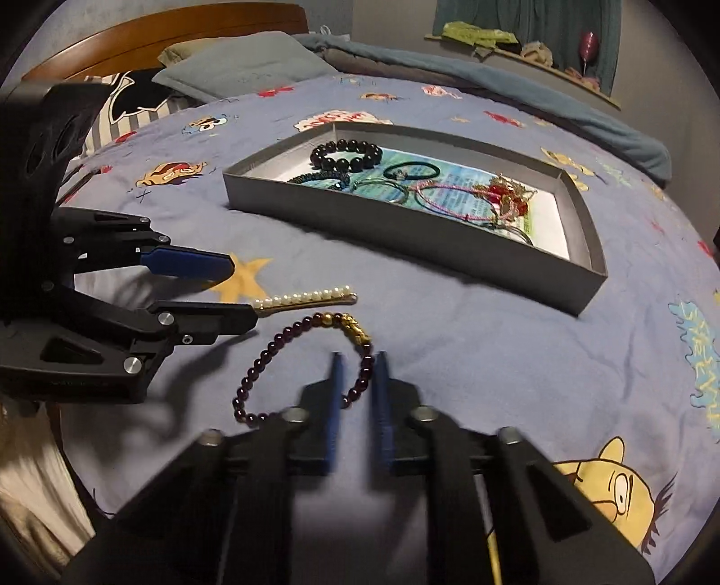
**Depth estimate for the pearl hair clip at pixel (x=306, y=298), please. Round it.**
14 centimetres

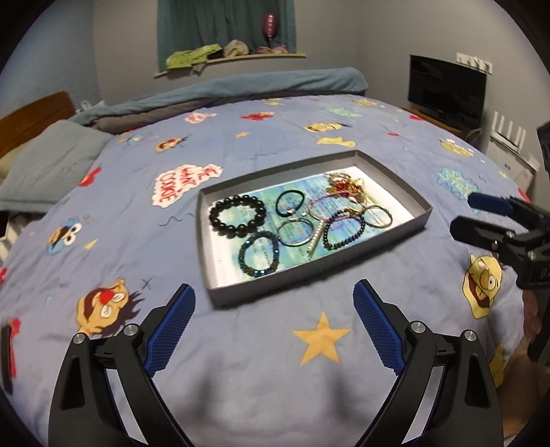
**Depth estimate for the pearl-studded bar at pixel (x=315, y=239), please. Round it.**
25 centimetres

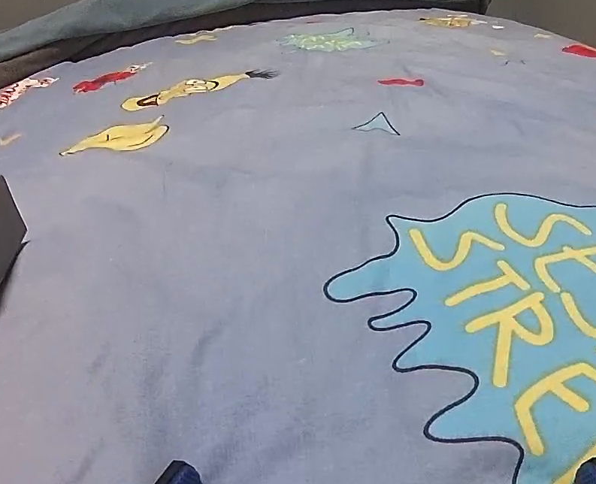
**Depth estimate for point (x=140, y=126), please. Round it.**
36 centimetres

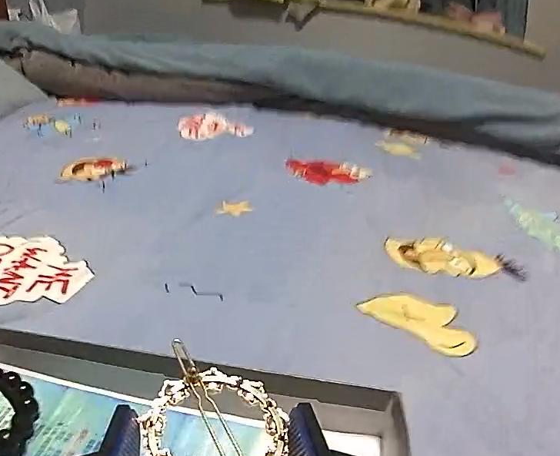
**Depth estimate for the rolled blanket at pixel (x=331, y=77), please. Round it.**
108 centimetres

